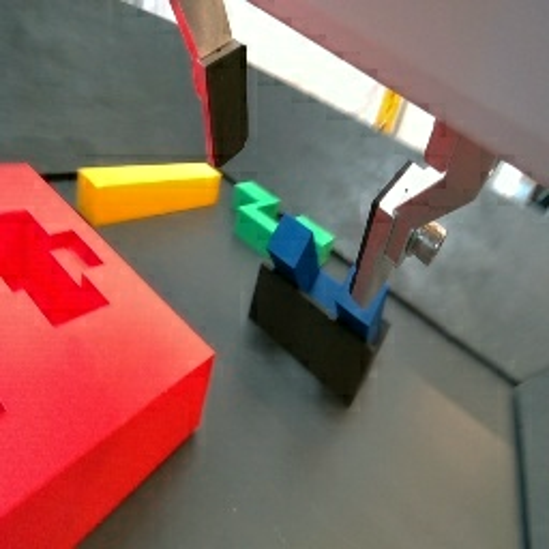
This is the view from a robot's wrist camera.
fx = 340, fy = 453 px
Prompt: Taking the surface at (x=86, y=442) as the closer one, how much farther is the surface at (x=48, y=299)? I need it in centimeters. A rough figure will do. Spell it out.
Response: eleven centimetres

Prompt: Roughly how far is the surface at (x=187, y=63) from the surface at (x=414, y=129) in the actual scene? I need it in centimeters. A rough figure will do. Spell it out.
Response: forty-three centimetres

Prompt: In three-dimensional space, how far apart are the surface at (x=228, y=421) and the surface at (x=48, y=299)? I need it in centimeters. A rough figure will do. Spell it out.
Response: fifteen centimetres

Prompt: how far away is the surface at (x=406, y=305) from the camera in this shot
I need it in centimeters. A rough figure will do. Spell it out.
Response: forty-nine centimetres

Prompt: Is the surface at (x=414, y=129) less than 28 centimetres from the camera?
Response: no

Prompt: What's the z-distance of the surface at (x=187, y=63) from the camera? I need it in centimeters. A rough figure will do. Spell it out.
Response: sixty-one centimetres

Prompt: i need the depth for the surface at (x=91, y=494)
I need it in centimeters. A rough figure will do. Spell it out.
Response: fifteen centimetres

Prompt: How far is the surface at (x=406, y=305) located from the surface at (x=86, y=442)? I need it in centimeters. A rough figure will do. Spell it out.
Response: forty-four centimetres

